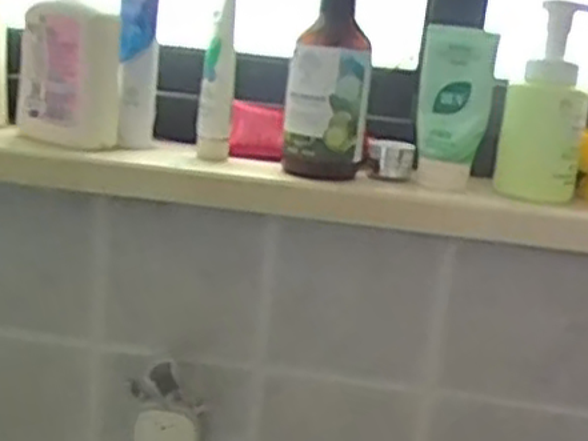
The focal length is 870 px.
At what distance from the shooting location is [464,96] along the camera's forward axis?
2.359ft

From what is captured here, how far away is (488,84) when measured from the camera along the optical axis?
0.71 meters

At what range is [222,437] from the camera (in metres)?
0.77

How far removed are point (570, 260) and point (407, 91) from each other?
21.0 cm

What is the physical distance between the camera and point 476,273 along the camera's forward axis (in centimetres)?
71.4

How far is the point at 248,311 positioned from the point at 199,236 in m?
0.08

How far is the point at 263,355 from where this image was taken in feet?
2.46

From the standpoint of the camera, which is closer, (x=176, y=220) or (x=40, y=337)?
(x=176, y=220)

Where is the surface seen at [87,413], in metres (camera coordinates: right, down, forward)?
(-0.187, 0.175, 0.784)

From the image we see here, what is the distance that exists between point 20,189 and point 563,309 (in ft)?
1.49

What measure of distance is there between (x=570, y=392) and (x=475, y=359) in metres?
0.08

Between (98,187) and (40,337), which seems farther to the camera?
(40,337)

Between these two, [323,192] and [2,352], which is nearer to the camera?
[323,192]

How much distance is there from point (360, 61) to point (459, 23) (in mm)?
114

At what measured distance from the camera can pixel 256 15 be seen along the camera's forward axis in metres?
0.78

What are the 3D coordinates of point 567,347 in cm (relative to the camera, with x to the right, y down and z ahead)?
(22.5, 10.4, 72.3)

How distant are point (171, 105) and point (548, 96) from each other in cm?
33.7

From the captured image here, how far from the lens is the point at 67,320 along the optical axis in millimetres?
765

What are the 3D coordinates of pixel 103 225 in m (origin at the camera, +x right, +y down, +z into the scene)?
(-0.159, 0.004, 0.719)

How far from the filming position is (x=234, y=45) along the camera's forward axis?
2.510 feet

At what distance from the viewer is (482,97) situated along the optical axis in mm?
704
